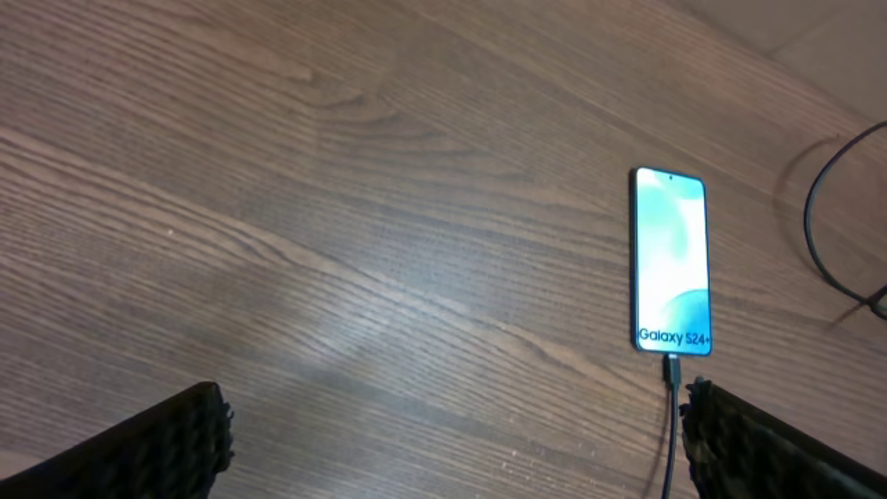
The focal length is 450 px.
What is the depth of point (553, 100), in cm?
38.6
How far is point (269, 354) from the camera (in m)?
0.28
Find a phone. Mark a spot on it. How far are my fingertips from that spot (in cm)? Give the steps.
Where the fingertips would meet: at (439, 409), depth ≈ 9.5 cm
Phone: at (670, 216), depth ≈ 38.8 cm
Ahead = object depth - fingertip depth = 38.8 - 9.5 = 29.3 cm
Right of the fingertips ≈ 19.6 cm
Down from the fingertips ≈ -6.3 cm
Total distance = √(ahead² + right² + down²) = √(29.3² + 19.6² + (-6.3)²) = 35.8 cm
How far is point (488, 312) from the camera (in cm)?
33.2
